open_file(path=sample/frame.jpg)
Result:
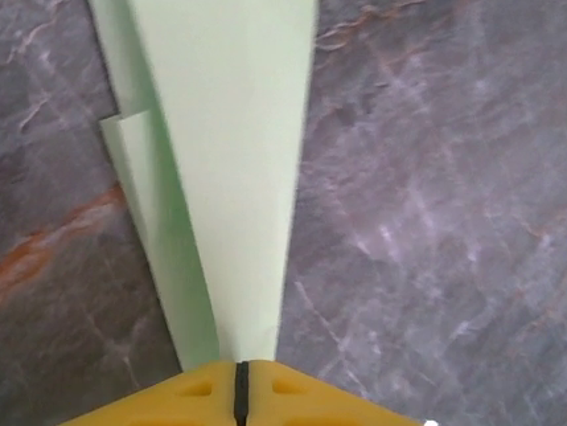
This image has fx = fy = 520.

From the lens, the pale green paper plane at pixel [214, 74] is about 0.082 metres away.
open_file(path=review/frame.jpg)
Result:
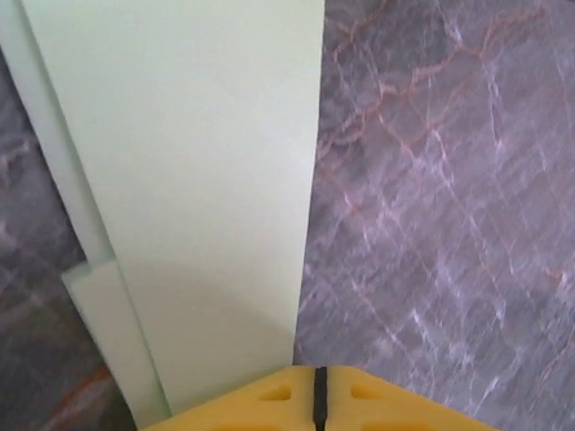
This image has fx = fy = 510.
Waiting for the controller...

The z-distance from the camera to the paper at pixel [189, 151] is 0.076 metres.
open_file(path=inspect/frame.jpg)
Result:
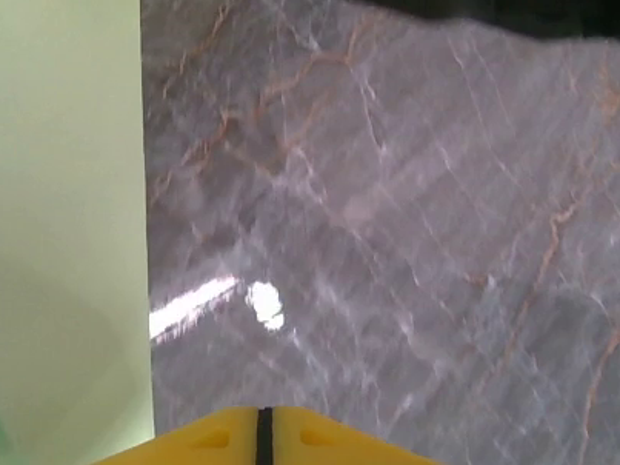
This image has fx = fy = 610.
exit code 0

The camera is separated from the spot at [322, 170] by 0.133 metres.
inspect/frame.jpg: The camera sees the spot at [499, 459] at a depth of 0.196 metres.
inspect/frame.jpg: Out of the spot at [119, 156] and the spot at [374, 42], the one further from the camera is the spot at [374, 42].
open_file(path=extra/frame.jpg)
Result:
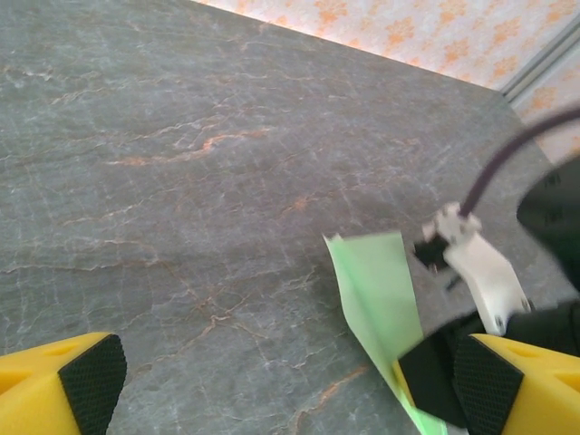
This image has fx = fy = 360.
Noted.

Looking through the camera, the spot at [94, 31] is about 0.399 metres away.
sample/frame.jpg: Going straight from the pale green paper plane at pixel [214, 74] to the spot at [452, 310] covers 0.101 metres.
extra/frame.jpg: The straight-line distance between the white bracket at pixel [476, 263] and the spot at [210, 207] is 0.221 metres.
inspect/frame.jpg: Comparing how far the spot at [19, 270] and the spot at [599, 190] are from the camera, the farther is the spot at [599, 190].
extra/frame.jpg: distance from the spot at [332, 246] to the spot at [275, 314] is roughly 0.091 metres
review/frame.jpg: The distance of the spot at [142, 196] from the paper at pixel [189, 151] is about 0.009 metres.
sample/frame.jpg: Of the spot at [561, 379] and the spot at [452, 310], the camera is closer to the spot at [452, 310].
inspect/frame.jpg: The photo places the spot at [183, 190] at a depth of 0.112 metres.
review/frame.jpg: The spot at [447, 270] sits 0.121 metres from the camera.
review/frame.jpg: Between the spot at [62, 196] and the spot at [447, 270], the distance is 0.087 metres.
